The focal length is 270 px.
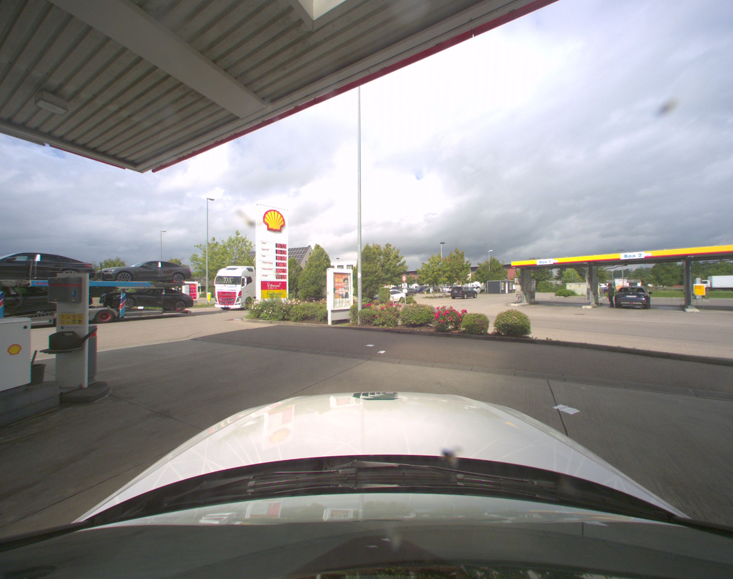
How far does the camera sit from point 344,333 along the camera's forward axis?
10.3m

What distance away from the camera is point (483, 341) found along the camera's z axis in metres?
7.95

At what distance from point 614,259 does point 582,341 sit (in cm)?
1886

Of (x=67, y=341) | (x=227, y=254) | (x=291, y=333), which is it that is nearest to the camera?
(x=67, y=341)

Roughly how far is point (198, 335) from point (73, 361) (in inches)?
261

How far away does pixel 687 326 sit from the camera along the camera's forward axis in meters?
11.0

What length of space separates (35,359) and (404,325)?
9.10 metres

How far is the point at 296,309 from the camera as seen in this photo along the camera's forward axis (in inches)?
540

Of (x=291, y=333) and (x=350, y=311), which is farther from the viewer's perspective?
(x=350, y=311)

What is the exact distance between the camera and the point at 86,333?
4.23m

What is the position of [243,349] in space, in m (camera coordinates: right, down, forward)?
(-3.63, 1.71, 7.76)

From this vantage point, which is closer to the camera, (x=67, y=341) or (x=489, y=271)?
(x=67, y=341)

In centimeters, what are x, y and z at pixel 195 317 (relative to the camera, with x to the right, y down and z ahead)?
(-1195, 199, 1859)

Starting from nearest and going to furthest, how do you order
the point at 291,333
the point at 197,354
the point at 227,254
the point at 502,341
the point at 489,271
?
the point at 197,354 → the point at 502,341 → the point at 291,333 → the point at 489,271 → the point at 227,254

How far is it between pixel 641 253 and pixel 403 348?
19.5 meters

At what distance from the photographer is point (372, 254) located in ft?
88.9

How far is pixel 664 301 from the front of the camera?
25328 mm

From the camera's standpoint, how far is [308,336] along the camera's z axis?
32.0 ft

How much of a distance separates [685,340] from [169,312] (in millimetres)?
24972

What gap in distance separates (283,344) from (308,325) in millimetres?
4478

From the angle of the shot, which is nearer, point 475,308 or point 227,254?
point 475,308

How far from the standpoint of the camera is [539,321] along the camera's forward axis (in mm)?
13544

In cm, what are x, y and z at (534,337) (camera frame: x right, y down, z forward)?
(550, 167, 930)
